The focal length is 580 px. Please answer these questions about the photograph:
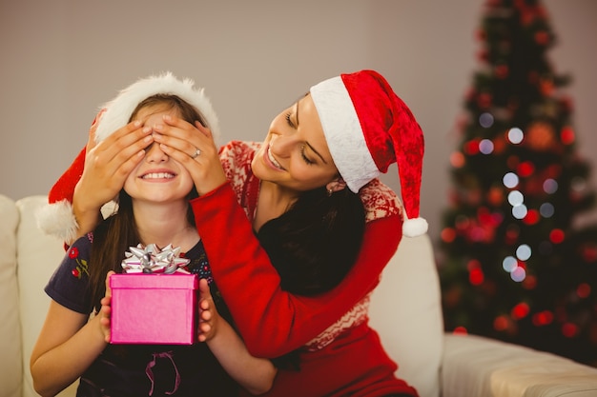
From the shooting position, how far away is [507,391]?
1.69 meters

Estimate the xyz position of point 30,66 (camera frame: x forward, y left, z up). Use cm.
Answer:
(310, 142, 71)

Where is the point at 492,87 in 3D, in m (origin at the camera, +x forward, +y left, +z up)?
(3.16, -1.05, 0.61)

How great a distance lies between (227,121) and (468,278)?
1.62 meters

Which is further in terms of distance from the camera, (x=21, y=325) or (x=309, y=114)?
(x=21, y=325)

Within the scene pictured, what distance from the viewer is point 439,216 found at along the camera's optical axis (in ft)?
12.6

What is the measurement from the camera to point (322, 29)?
3.49 meters

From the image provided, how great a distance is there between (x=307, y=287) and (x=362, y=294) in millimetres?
180

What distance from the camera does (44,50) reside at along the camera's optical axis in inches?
122

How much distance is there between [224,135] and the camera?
11.1 feet

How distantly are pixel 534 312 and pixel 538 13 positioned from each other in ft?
5.30

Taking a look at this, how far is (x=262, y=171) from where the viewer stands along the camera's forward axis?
1.55 metres

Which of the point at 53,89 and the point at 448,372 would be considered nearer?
the point at 448,372

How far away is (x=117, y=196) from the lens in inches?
59.7

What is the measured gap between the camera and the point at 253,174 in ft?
5.82

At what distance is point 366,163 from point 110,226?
26.6 inches

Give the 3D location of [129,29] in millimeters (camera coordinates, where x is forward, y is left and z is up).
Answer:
(3182, 924, 926)

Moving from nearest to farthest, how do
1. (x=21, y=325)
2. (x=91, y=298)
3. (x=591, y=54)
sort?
(x=91, y=298) → (x=21, y=325) → (x=591, y=54)

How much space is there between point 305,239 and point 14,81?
2.28m

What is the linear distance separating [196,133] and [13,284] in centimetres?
94

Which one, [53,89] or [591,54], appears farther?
[591,54]

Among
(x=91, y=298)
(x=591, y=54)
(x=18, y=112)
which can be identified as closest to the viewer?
(x=91, y=298)

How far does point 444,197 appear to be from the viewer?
12.9ft
